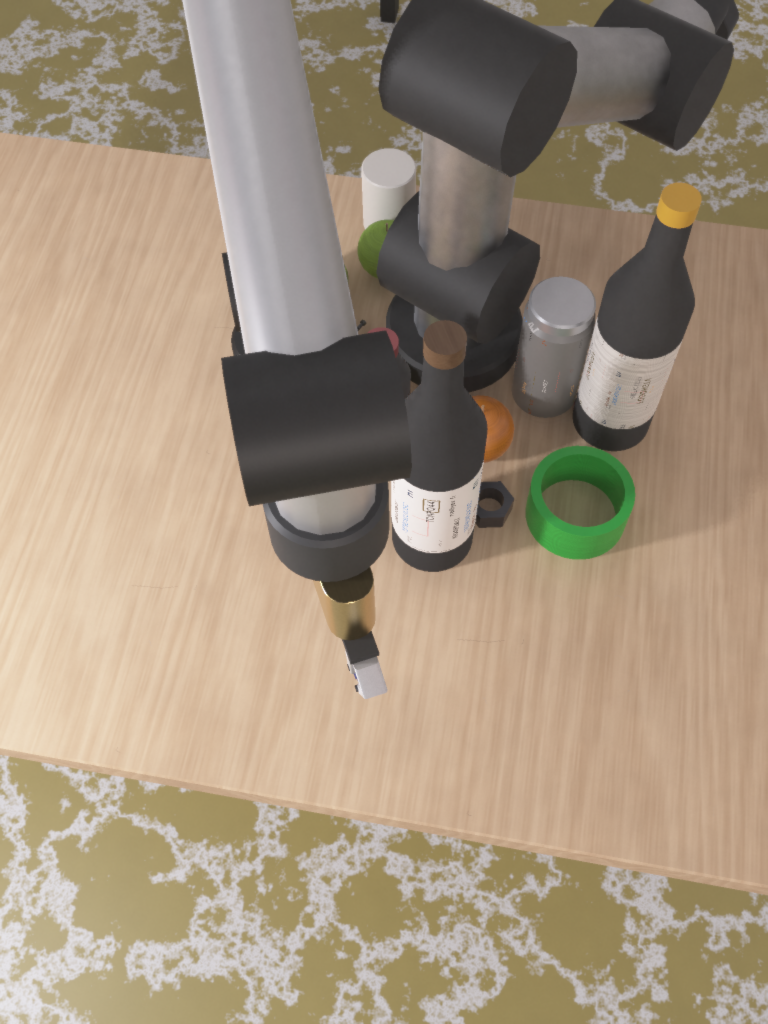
Ranking pixel column 162, row 973 and the jar at column 553, row 346 by depth, the farther comes out as pixel column 162, row 973.
Ranking the nut at column 498, row 495 and the bottle at column 440, row 459 by depth, the farther comes out as the nut.
Ranking pixel column 326, row 152 and pixel column 409, row 502 by depth, the farther comes out as pixel column 326, row 152.
Ranking pixel column 428, row 763 and pixel column 542, row 155 by depth, the farther comes out as pixel column 542, row 155.
Measured from the camera, pixel column 661, row 357 is 92.5 cm away.
